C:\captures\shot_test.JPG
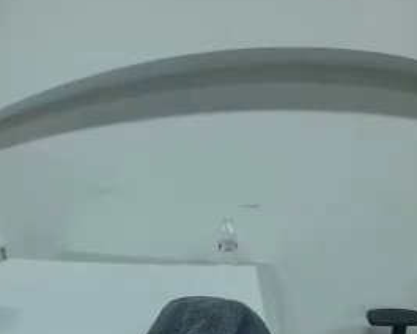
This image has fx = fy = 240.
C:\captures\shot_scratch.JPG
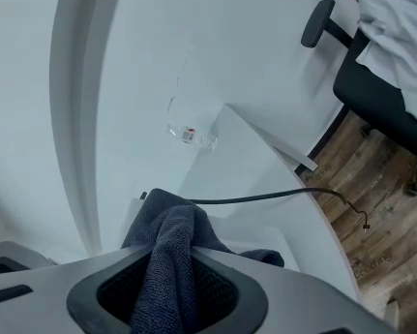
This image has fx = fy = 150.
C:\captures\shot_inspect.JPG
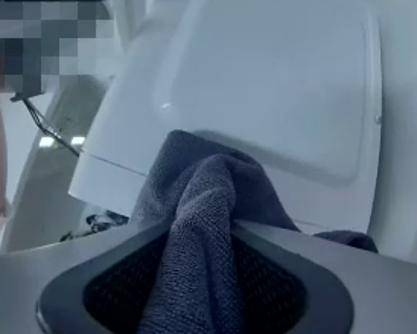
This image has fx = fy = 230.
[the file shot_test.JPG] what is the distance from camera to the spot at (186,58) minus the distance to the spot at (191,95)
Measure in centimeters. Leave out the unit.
-12.8
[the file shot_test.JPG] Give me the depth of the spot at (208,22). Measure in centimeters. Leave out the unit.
73.1
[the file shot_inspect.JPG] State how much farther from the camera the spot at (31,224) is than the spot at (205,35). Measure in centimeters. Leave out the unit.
322.1
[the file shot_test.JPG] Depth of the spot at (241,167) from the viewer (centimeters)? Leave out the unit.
86.9
